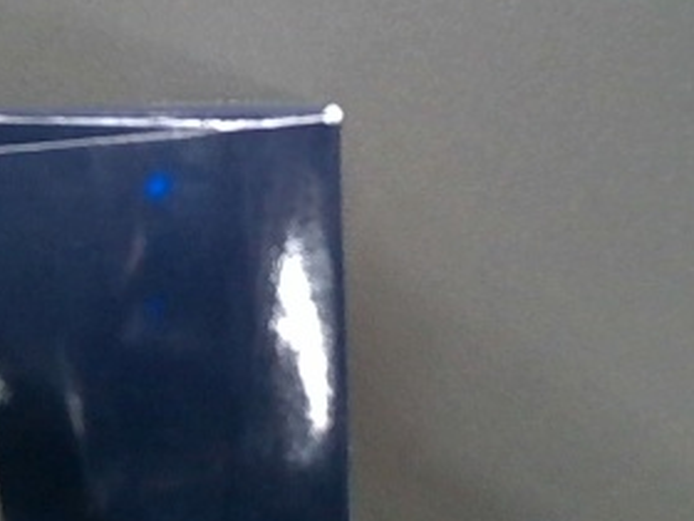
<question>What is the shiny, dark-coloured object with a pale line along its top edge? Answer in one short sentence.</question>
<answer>It looks like a glossy dark blue box.</answer>
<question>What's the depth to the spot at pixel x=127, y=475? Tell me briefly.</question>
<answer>The distance between the lens and the spot at pixel x=127, y=475 is 4.7 inches.</answer>
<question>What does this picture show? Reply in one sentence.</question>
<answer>It shows a close-up of the corner of a glossy, dark blue box-like object against a plain grey-brown surface.</answer>
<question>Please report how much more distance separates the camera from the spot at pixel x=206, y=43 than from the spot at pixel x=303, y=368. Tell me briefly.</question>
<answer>Depth-wise, the spot at pixel x=206, y=43 exceeds the spot at pixel x=303, y=368 by 3.9 inches.</answer>
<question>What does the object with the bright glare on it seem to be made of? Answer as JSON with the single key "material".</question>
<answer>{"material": "glossy cardboard"}</answer>
